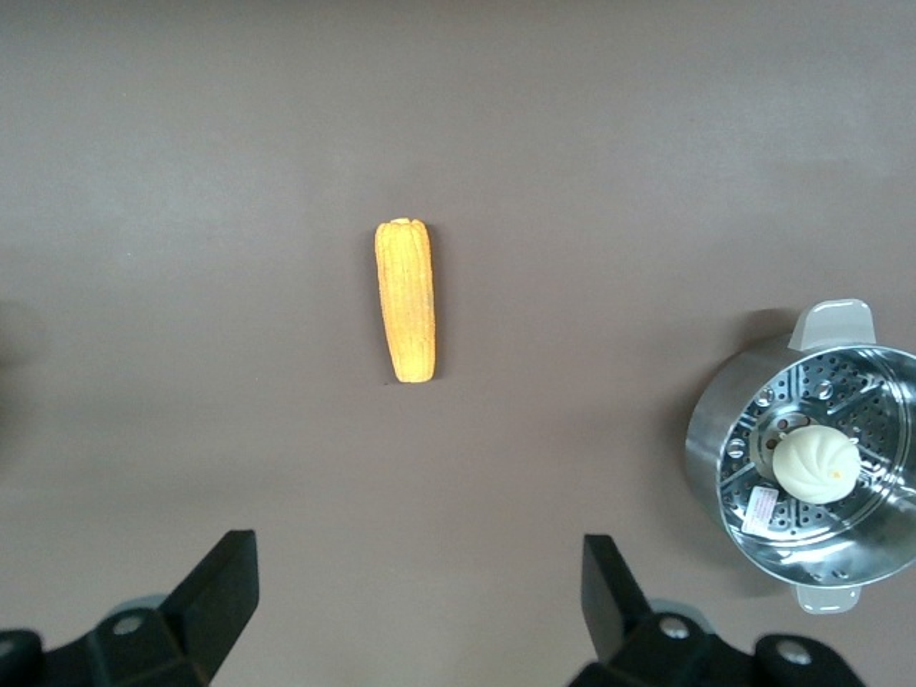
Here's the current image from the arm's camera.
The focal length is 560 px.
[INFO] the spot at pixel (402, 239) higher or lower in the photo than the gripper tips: higher
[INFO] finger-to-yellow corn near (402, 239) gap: 370 mm
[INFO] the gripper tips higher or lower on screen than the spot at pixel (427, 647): higher
